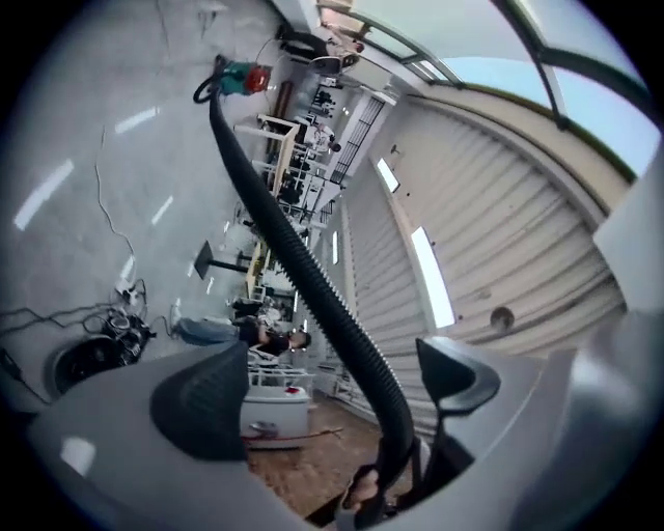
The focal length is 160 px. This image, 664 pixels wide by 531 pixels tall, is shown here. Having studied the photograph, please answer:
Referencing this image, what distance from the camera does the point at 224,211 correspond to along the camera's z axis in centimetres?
204.3

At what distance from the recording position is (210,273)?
77.76 inches

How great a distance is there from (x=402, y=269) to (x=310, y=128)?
3192 mm

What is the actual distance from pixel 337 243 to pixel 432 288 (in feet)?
11.153

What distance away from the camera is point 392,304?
7.958ft

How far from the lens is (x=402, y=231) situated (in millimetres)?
2267

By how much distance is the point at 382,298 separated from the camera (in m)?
2.704

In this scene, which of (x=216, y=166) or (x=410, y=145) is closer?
(x=216, y=166)

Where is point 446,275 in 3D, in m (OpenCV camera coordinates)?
(1.339, 0.117, 1.654)

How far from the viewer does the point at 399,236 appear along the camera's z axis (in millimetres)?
2563

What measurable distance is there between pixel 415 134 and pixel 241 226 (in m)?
4.189

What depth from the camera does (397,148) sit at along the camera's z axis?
2.889 meters

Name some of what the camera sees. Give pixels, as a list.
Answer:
- hose (311, 281)

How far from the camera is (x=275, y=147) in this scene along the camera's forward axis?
11.036 feet

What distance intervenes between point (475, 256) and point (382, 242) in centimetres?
179.3

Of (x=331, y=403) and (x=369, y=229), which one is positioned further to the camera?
(x=369, y=229)

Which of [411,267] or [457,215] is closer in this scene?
[457,215]

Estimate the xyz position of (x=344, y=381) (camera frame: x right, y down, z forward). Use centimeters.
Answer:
(18.9, 237.1, 277.0)
